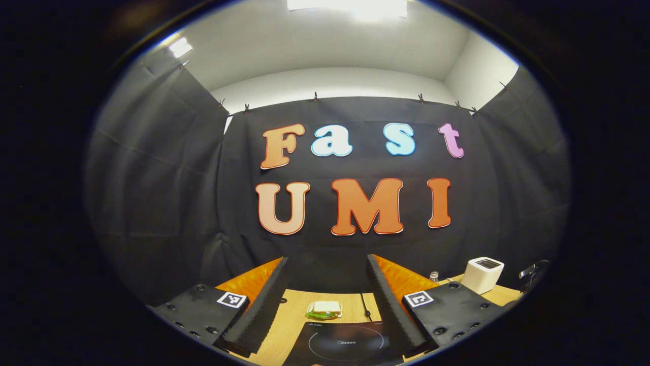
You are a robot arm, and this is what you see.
I'd like to know the distance between pixel [325, 250] and pixel [272, 162]. Give it in mm. -> 583 mm
Is pixel [426, 104] in excess of 600 mm from the lens? -> Yes
Give me the depth of pixel [435, 92]. Give it in mm. -> 1485 mm
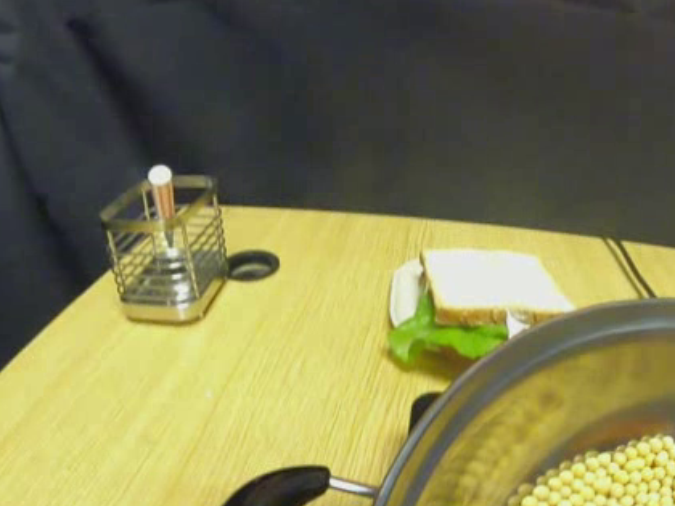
I'd like to know the distance between pixel [511, 48] and pixel [442, 143]. Give it in mm. -> 155 mm
Is pixel [511, 48] in excess of 300 mm from the lens? -> Yes
Give me the depth of pixel [270, 405]. Give it in mm. -> 362 mm
